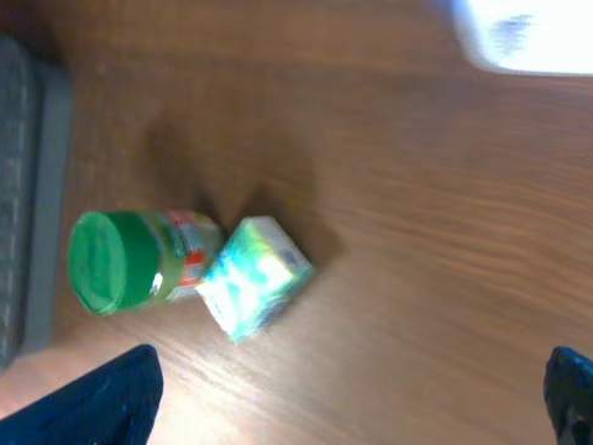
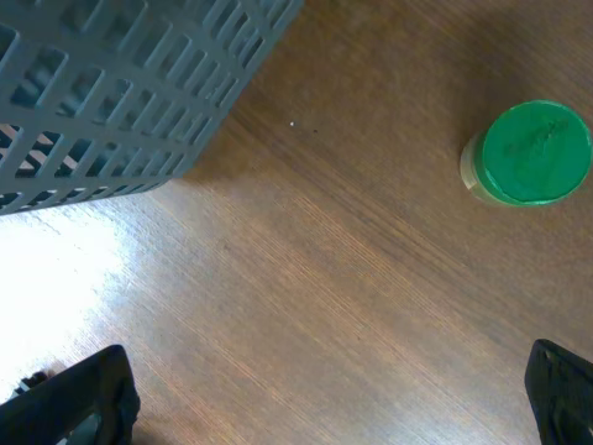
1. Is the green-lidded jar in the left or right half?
right
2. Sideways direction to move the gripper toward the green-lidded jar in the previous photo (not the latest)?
left
